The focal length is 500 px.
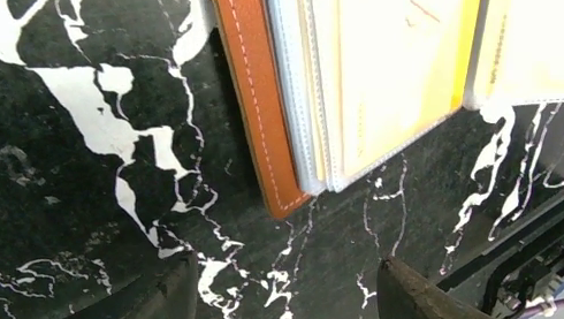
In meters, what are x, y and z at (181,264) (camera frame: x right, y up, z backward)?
(-0.027, -0.029, -0.135)

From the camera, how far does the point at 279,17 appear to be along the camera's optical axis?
0.375 ft

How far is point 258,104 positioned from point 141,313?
0.061 m

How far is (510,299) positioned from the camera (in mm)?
367

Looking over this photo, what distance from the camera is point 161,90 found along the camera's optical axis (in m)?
0.122

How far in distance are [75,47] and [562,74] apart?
146 mm

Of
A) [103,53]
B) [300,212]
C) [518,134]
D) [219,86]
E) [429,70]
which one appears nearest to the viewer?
[103,53]

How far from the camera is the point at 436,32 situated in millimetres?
144

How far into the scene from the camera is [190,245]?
6.12 inches

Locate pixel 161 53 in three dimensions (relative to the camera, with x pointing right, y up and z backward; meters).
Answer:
(-0.028, 0.024, -0.117)

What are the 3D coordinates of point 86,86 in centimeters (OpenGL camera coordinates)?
(-4.3, 1.6, -11.2)

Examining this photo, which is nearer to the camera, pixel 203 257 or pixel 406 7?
pixel 406 7

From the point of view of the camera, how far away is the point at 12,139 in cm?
10.9

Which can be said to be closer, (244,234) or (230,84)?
(230,84)

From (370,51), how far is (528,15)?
0.056m

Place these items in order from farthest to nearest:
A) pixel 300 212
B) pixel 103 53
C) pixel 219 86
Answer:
pixel 300 212, pixel 219 86, pixel 103 53

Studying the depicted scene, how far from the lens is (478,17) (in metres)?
0.154

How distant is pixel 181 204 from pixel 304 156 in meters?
0.038

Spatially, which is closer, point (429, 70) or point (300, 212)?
point (429, 70)

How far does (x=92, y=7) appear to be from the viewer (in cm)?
10.4

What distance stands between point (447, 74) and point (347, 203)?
60 millimetres

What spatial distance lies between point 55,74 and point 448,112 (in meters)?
0.122

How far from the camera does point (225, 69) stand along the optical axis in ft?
0.433
